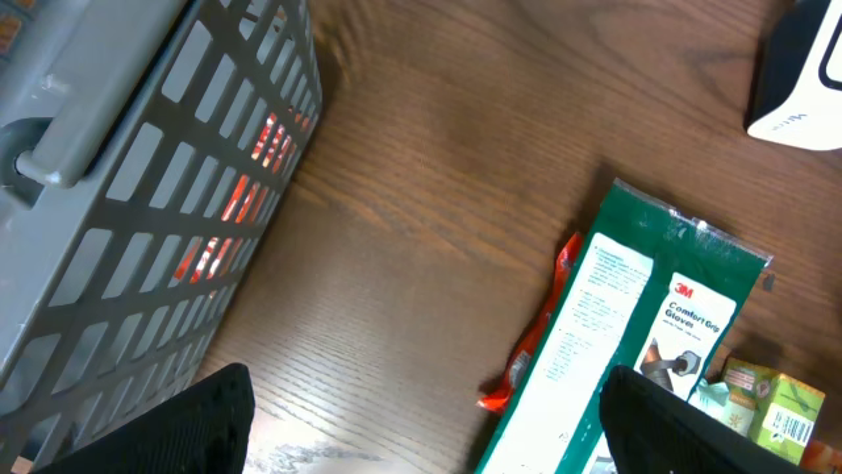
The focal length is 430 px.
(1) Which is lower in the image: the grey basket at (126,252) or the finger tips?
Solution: the finger tips
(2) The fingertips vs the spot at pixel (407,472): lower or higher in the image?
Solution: higher
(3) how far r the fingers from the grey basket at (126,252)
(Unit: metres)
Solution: about 0.123 metres
